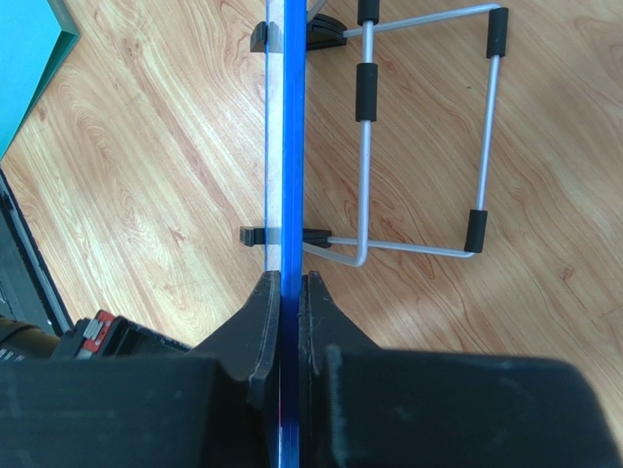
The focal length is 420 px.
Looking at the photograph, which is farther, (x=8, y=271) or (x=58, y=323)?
(x=8, y=271)

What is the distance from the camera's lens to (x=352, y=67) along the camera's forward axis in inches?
12.17

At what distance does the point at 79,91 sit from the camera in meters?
0.454

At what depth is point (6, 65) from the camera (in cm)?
50.8

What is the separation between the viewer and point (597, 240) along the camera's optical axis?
0.247 m

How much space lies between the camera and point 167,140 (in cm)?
39.6

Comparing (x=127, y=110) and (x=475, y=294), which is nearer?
(x=475, y=294)

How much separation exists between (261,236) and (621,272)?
0.228 meters

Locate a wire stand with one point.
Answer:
(425,147)

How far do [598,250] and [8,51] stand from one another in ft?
2.126

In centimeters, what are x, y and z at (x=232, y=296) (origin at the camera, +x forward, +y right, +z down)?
(37.0, -7.1, 5.6)

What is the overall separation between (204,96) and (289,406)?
327mm

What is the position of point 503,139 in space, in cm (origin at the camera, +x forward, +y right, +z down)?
(26.6, 12.0, -5.9)

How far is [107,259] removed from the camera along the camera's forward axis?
446 mm

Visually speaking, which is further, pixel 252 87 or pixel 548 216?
pixel 252 87

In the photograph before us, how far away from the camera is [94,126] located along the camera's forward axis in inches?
17.53

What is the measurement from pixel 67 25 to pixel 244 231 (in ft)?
1.105

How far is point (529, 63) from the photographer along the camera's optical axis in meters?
0.258
